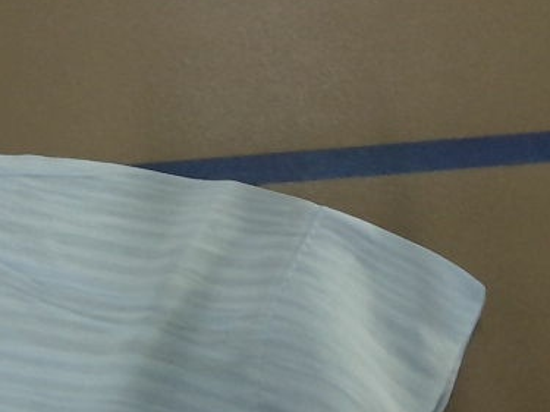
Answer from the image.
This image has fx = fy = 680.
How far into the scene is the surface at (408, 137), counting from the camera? The camera is 8.1 inches from the surface at (408, 137).
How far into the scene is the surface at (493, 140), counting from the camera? The camera is 8.0 inches from the surface at (493, 140).
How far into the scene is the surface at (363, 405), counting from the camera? The camera is 6.7 inches from the surface at (363, 405).
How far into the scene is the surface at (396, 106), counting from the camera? The camera is 8.2 inches from the surface at (396, 106).
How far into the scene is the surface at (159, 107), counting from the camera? The camera is 8.4 inches from the surface at (159, 107).
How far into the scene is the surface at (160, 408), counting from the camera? The camera is 6.9 inches from the surface at (160, 408).
